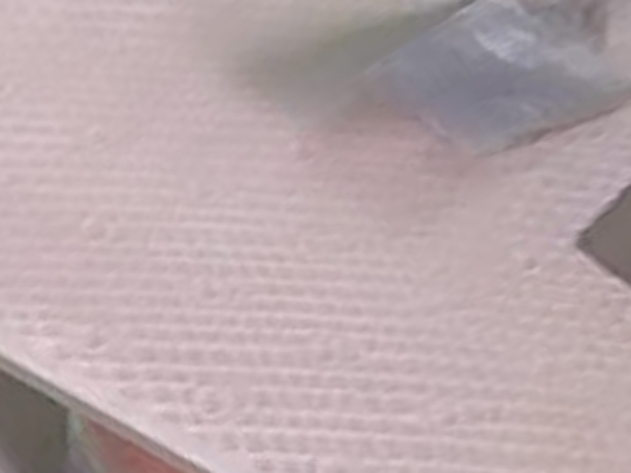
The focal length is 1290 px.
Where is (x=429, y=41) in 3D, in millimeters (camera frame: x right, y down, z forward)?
(54, -95, 652)

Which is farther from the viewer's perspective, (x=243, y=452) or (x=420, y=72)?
(x=420, y=72)

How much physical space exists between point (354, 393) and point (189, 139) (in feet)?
0.497

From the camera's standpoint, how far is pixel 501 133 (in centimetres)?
60.7

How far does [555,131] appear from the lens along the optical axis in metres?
0.614

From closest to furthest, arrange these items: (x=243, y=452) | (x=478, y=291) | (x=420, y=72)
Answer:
(x=243, y=452) → (x=478, y=291) → (x=420, y=72)

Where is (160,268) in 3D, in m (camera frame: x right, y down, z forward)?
(-0.067, 0.014, 0.555)

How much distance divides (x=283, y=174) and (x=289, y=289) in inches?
2.62

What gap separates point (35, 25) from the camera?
63.1cm

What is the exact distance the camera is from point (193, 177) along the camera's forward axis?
1.924ft

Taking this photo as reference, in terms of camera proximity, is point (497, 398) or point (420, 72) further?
point (420, 72)

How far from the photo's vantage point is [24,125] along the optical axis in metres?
0.589

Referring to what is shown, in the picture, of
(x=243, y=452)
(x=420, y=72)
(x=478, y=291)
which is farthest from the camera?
(x=420, y=72)

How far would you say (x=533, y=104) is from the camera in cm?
61.7

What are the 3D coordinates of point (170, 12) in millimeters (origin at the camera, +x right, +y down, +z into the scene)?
(-74, -113, 654)

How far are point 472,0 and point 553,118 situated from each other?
0.099 metres

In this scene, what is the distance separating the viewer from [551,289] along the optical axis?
58.3 centimetres

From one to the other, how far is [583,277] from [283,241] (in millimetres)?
133

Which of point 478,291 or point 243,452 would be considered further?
point 478,291

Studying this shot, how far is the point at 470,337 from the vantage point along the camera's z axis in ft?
1.829

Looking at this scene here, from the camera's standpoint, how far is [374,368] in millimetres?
539

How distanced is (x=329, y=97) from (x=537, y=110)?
3.79 inches

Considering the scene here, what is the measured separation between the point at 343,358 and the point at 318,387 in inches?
0.76
